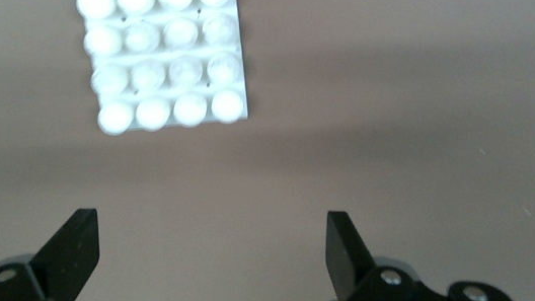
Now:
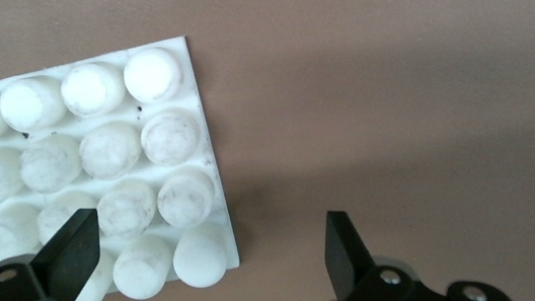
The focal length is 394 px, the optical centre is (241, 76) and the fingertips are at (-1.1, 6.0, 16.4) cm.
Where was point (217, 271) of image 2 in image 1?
[235, 115]
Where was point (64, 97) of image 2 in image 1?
out of view
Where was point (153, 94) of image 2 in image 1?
[215, 1]
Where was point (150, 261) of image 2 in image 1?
[198, 102]
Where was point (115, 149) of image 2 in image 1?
[187, 31]
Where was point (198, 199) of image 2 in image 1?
[232, 67]
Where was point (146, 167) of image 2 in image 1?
[202, 46]
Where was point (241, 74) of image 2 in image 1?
out of view
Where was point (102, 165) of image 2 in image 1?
[178, 40]
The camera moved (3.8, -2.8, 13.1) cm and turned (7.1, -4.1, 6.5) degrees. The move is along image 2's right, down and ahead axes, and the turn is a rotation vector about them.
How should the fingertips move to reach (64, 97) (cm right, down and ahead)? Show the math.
In image 1: out of view, so can't triangulate
Depth by eye ~ 19.0 cm
Right of the camera = (x - centre x) * depth / focal length = (64 - 241) * 19.0 / 394 = -8.5 cm
Down from the camera = (y - centre y) * depth / focal length = (97 - 76) * 19.0 / 394 = 1.0 cm
From the fingertips = (right, down, depth) - fingertips = (-8.5, 1.0, 19.0) - (-1.1, 6.0, 16.4) = (-7.4, -5.0, 2.6) cm
If I closed now, would that point be between the fingertips? no
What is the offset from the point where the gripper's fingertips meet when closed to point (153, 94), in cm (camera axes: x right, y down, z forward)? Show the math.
In image 1: (215, 1)
Lens distortion: small
With the camera's turn undone = (215, 1) rotated by (-7.1, 4.1, -6.5) degrees = (238, 52)
Parallax in x = 238 - 153 = 85 px
Pixels from centre = 238 - 241 = -3 px
Depth = (focal length * move right - pixels from centre * move ahead) / parallax = (394 * 3.8 - (-3) * 13.1) / 85 = (1497.2 - (-39.3)) / 85 = 1536.5 / 85 = 18.1 cm
Right of the camera = (x - centre x) * depth / focal length = (153 - 241) * 18.1 / 394 = -4.0 cm
Down from the camera = (y - centre y) * depth / focal length = (94 - 76) * 18.1 / 394 = 0.8 cm
From the fingertips = (right, down, depth) - fingertips = (-4.0, 0.8, 18.1) - (-1.1, 6.0, 16.4) = (-2.9, -5.2, 1.7) cm
If I closed now, would that point be between the fingertips? no
